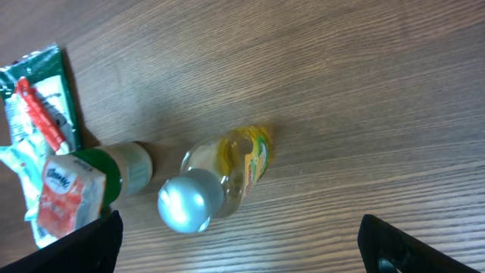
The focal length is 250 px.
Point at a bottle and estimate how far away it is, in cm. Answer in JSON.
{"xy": [224, 164], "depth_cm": 16.0}
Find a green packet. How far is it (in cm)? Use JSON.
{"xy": [39, 67], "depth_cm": 34.6}
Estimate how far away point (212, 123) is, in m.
0.294
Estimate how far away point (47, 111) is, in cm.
33.5
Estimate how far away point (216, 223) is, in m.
0.309
